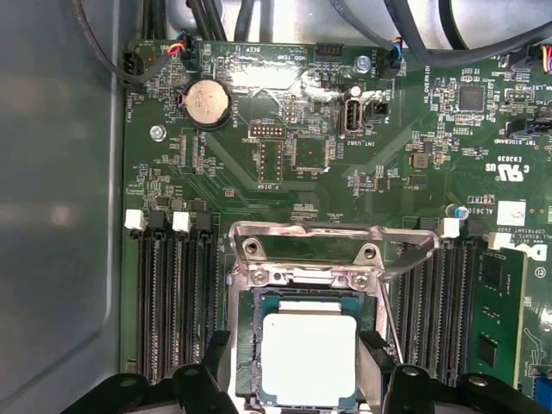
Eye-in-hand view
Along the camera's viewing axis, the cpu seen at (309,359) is 15.5 cm out.
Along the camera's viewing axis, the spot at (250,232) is 16.3 cm out.
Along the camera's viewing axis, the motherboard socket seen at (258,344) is 16.3 cm out.
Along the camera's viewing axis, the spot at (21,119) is 10.2 cm out.
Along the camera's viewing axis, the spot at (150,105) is 16.1 cm out.
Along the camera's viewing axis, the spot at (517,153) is 16.0 cm out.
